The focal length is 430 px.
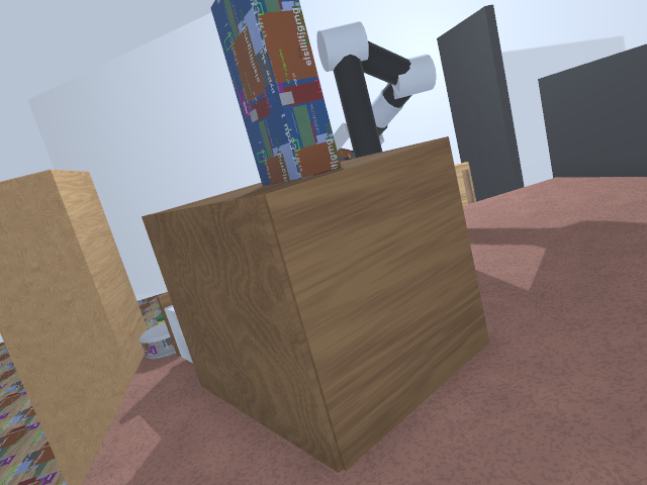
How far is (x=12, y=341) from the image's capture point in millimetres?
1596

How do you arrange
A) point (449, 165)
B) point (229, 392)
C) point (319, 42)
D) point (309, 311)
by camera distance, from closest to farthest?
1. point (309, 311)
2. point (449, 165)
3. point (229, 392)
4. point (319, 42)

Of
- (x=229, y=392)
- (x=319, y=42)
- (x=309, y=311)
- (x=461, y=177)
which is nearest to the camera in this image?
(x=309, y=311)

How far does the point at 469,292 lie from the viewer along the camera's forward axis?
17.57 inches

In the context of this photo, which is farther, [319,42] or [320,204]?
[319,42]

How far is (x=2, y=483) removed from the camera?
195.9 cm

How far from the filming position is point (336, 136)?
3.811 ft

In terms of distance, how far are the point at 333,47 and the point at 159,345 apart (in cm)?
65.6

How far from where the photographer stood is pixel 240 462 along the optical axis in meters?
0.38

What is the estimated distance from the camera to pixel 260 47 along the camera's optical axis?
35.7cm

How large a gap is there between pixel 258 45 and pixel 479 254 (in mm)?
557

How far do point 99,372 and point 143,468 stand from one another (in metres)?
1.48

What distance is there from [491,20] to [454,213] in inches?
88.41

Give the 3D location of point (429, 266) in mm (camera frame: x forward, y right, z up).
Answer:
(405, 99, -22)

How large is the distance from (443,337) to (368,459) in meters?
0.14

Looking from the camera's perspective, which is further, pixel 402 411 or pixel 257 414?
pixel 257 414

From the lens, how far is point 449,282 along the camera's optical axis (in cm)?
42.5

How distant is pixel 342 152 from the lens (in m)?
1.23

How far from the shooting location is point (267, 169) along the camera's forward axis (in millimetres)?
427

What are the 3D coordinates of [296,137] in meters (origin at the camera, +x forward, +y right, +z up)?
(0.365, -0.023, 0.088)

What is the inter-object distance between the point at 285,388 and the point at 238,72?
293 mm

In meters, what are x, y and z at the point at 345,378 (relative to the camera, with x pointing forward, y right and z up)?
(0.339, 0.017, -0.107)

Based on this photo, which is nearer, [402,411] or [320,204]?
[320,204]
